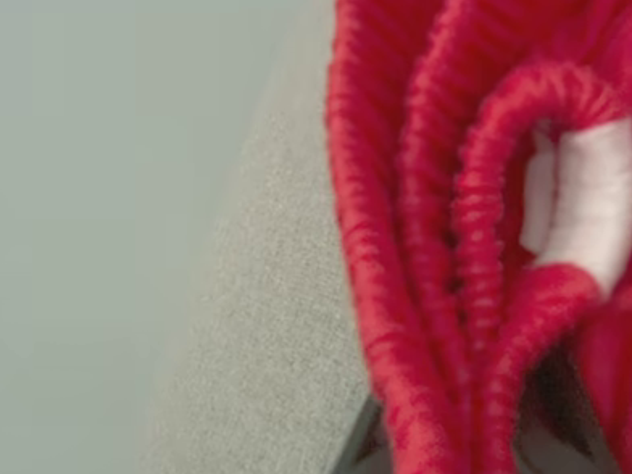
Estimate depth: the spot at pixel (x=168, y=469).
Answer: The camera is 389 millimetres from the spot at pixel (x=168, y=469).
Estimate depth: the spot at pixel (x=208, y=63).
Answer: The camera is 1069 millimetres from the spot at pixel (x=208, y=63).
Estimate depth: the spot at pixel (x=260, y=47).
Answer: The camera is 1088 millimetres from the spot at pixel (x=260, y=47).
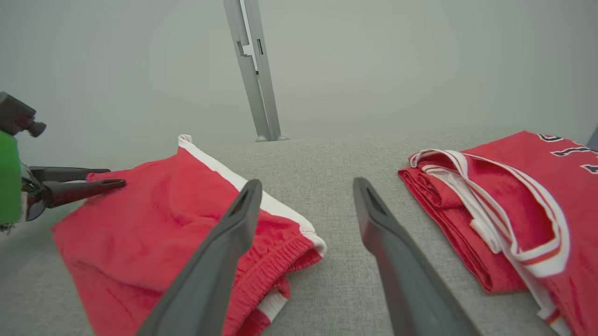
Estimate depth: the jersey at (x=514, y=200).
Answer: The camera is 185 millimetres from the jersey at (x=514, y=200).
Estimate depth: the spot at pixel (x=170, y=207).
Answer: The camera is 224 millimetres from the spot at pixel (x=170, y=207).
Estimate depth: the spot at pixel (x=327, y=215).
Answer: The camera is 223 millimetres from the spot at pixel (x=327, y=215).
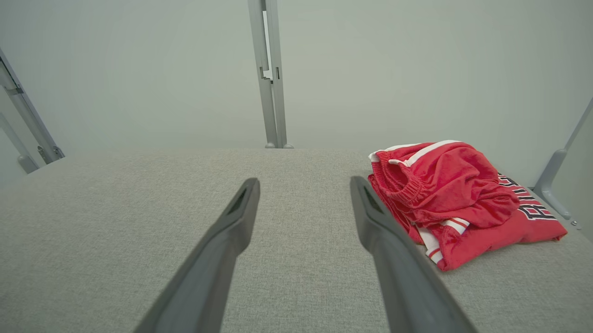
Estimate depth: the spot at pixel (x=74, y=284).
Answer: The camera is 255 millimetres from the spot at pixel (x=74, y=284).
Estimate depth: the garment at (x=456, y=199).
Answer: The camera is 274 millimetres from the garment at (x=456, y=199).
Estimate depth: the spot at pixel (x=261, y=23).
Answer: The camera is 659 millimetres from the spot at pixel (x=261, y=23).
